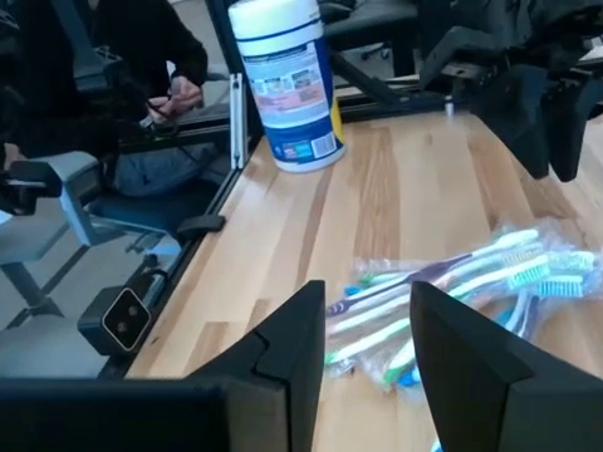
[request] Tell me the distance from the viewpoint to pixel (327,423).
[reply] Approx. 278 mm
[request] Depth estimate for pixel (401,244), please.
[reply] Approx. 405 mm
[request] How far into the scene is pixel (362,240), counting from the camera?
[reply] Approx. 425 mm
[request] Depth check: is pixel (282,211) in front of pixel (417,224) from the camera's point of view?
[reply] No
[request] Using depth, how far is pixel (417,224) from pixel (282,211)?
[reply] Approx. 168 mm
